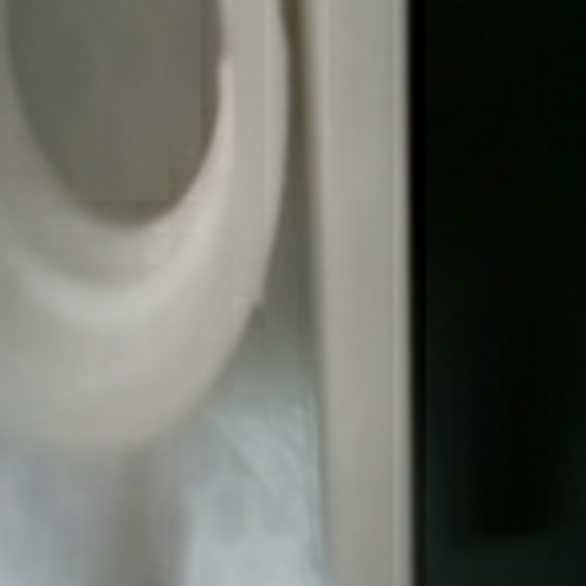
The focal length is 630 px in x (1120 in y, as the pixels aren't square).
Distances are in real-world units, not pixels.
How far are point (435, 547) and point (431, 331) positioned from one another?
0.020 m

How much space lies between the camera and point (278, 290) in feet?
0.271

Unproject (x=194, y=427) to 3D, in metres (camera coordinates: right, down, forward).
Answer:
(-0.013, 0.010, 0.087)

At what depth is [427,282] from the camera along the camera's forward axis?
82mm

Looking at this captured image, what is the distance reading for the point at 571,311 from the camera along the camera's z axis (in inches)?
3.44

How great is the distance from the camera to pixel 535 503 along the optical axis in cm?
9.3

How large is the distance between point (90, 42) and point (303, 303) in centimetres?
3.1

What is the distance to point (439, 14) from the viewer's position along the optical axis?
7.9cm

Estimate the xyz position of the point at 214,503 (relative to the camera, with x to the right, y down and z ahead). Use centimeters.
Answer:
(-1.1, 1.7, 8.9)

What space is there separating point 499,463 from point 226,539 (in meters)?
0.040

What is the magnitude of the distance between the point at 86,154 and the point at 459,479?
2.24 inches

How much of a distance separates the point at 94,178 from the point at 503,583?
6.7cm

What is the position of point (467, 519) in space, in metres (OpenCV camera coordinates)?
(0.026, 0.019, 0.093)

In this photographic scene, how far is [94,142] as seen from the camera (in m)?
0.077

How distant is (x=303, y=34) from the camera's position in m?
0.077

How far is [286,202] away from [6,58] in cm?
3.4

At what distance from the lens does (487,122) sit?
8.1 centimetres

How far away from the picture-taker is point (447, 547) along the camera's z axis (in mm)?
94
